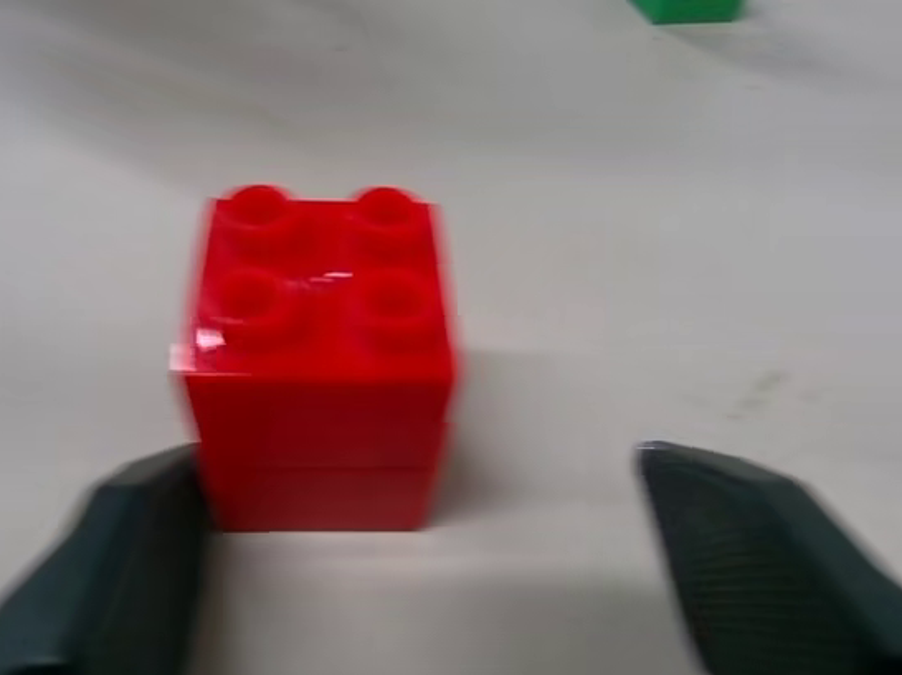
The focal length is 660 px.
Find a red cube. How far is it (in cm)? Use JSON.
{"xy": [318, 355], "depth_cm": 7.4}
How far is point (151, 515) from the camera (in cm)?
7.2
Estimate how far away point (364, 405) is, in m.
0.076
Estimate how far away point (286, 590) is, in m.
0.090
